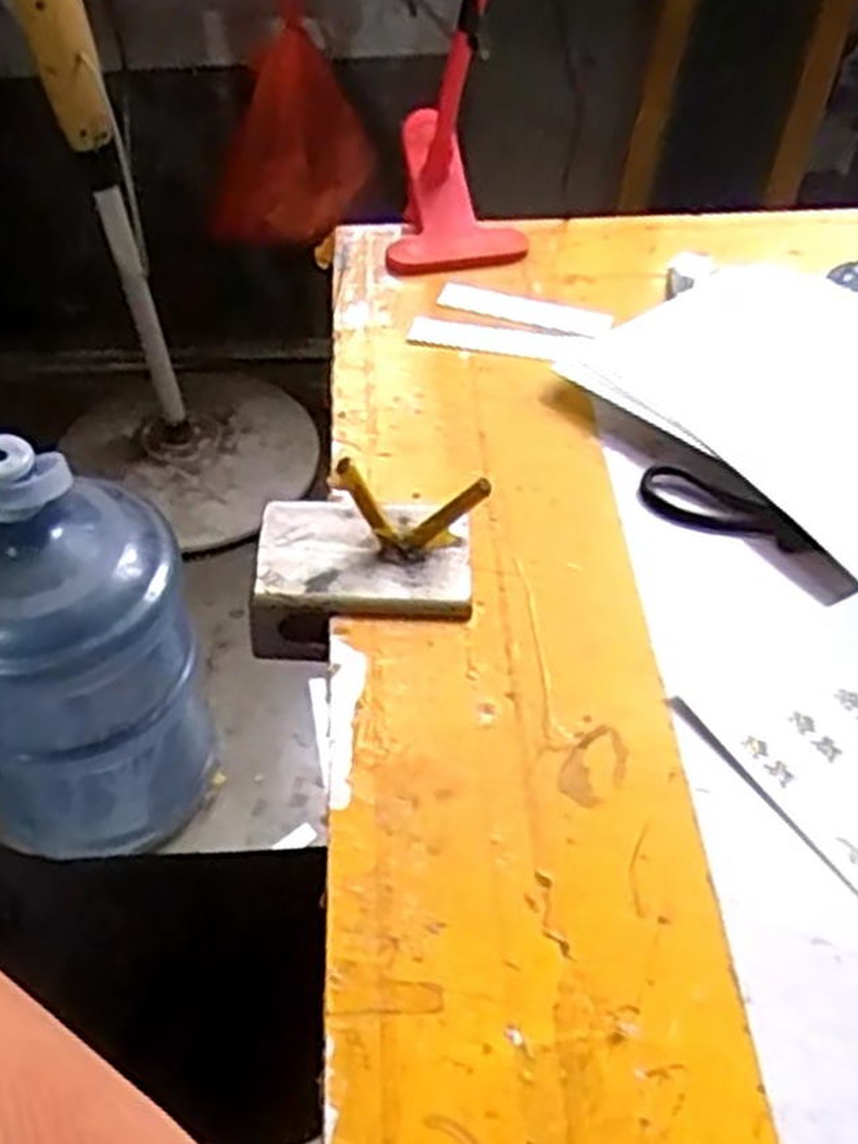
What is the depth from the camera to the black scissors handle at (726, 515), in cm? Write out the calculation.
Opposite edges: (641, 476), (817, 549)
Actual size parallel to the image plane ~ 7.4 cm
Apparent size = sqrt((817 - 641)**2 + (549 - 476)**2) = 191 px
Focal length ~ 1050 px
Distance = focal length * actual size / apparent size = 1050 * 7.4 / 191 = 40.7 cm
